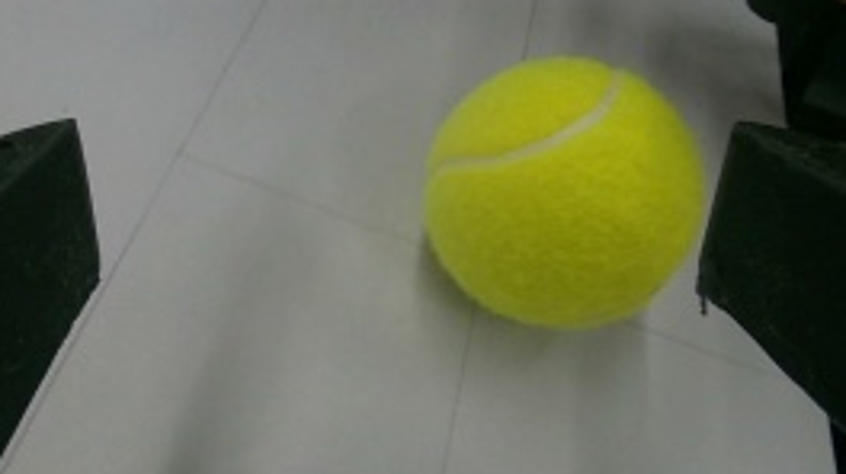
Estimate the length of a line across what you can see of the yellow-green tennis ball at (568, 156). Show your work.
Real size: about 6.2 cm
Edge pixels: (551, 326), (579, 61)
Apparent size = sqrt((579 - 551)^2 + (326 - 61)^2) = 266 px
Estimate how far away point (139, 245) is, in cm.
17.9
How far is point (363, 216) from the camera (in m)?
0.200
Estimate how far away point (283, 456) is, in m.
0.158
